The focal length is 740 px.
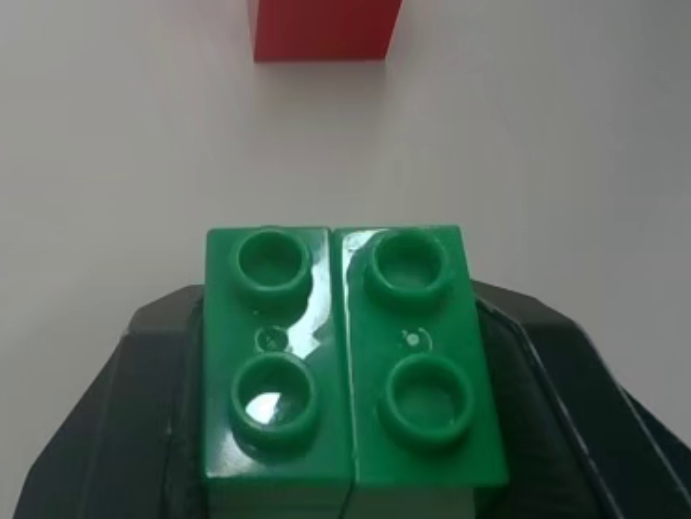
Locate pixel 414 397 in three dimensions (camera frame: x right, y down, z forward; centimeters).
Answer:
(0.7, 1.4, 7.8)

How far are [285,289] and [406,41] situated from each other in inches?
4.00

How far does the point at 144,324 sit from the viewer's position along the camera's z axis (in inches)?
3.11

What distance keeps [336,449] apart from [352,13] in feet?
0.341

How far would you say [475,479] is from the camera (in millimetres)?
74

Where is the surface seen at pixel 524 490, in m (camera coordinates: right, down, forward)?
(0.017, 0.022, 0.074)

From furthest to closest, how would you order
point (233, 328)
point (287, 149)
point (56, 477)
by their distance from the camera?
point (287, 149)
point (233, 328)
point (56, 477)

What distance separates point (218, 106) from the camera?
0.493ft

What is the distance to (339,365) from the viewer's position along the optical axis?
0.261 feet

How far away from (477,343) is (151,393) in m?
0.036

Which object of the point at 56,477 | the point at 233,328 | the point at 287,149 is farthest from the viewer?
the point at 287,149

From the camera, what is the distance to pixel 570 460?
6.6 cm

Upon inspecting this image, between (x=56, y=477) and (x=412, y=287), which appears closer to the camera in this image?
(x=56, y=477)

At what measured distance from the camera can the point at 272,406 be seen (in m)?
0.076

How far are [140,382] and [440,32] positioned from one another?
4.86 inches

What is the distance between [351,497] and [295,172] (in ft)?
0.263

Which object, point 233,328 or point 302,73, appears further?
point 302,73

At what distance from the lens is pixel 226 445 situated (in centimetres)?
7.3

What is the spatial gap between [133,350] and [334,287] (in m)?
0.024

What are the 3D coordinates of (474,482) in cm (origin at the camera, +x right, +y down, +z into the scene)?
(1.2, 2.2, 7.4)

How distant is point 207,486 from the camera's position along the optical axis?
0.074 metres

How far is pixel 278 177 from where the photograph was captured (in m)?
0.143
